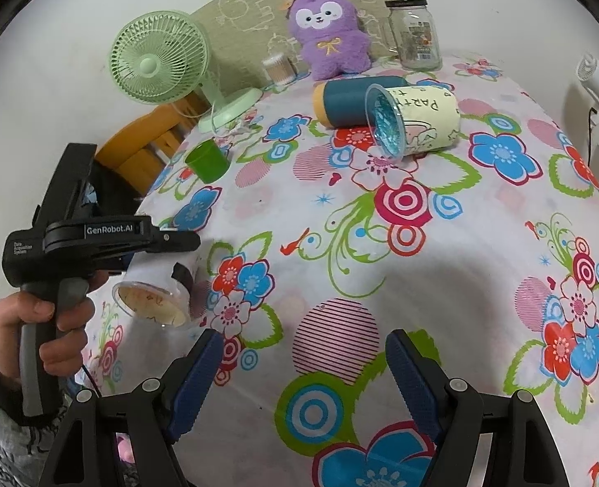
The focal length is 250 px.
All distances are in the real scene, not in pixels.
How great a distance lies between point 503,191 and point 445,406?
0.617 ft

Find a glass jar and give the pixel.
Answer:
(415, 35)

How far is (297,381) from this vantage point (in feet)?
0.486

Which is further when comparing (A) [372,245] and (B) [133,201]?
(B) [133,201]

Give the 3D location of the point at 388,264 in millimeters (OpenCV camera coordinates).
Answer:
(62, 14, 170)

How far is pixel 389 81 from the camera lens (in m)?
0.229

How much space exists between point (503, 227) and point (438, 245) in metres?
0.058

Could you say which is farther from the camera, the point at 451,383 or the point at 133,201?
the point at 133,201

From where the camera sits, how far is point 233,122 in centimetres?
47.8

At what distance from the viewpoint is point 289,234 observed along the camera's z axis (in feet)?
0.735

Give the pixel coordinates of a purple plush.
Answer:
[330, 37]

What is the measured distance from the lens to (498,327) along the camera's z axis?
11.4 cm

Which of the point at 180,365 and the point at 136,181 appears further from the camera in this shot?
the point at 136,181

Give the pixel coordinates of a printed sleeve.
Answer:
(413, 118)

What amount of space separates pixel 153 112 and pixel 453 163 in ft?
2.565

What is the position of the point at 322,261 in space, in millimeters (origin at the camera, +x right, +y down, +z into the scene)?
(18, 14, 194)

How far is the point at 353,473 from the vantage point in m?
0.099

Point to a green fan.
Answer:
[161, 62]

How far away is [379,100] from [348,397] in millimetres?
255

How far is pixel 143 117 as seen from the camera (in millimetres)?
623

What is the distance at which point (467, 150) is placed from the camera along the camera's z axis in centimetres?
19.8

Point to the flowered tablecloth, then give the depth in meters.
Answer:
[388,252], 0.175 meters
